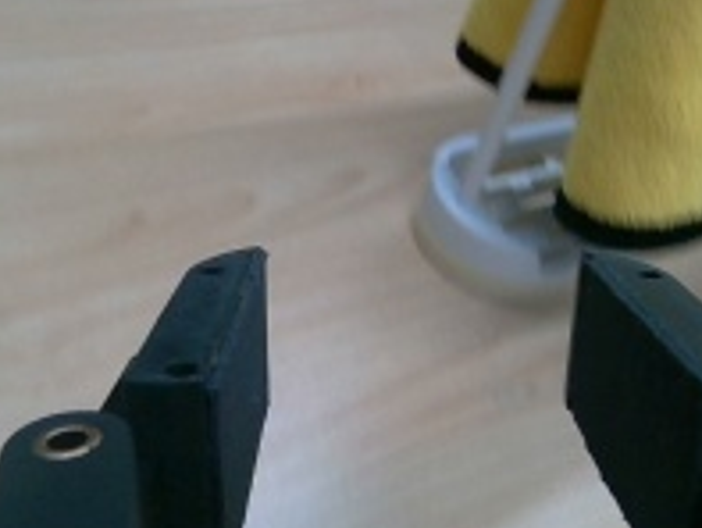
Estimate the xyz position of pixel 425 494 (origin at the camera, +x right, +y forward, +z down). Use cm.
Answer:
(2.1, 21.6, 6.4)

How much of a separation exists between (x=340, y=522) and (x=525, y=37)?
145 millimetres

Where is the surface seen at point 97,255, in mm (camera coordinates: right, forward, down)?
(-84, 256, -3)

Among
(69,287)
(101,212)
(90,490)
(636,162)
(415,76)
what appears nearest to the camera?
(90,490)

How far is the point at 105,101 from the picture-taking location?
315 mm

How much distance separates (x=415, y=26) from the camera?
421mm

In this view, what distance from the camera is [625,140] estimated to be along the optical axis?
0.215 meters

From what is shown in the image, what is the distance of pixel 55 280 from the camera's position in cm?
24.4

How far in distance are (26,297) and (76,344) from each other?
2.4 centimetres

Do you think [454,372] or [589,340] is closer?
[589,340]

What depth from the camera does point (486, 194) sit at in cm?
27.9

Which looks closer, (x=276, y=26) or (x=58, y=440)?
(x=58, y=440)

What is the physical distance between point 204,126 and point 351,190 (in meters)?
0.067

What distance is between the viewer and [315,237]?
0.927 ft

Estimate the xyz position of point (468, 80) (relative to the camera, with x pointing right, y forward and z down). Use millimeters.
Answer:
(59, 389, -92)

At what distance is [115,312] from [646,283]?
18.3cm

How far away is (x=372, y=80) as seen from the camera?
1.216ft

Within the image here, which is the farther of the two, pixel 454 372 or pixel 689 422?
pixel 454 372

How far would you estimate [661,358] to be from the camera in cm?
7.9

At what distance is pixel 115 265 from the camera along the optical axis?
0.832 ft

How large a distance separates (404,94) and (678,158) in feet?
0.577

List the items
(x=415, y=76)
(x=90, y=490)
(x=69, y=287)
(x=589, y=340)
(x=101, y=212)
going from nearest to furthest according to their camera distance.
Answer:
(x=90, y=490), (x=589, y=340), (x=69, y=287), (x=101, y=212), (x=415, y=76)

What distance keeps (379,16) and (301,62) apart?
7.7 centimetres
